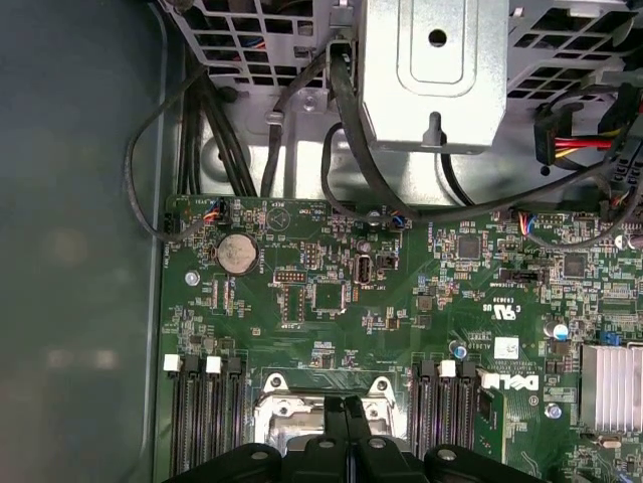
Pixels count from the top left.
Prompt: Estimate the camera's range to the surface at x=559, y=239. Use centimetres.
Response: 21.3 cm

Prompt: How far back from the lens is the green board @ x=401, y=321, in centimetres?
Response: 21.1 cm

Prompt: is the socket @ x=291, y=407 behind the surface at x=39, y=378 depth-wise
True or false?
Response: true

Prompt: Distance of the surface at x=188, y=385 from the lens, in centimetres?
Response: 20.4 cm

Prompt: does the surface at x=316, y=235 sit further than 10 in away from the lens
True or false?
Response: false

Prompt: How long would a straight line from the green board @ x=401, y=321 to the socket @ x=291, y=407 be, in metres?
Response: 0.071 m

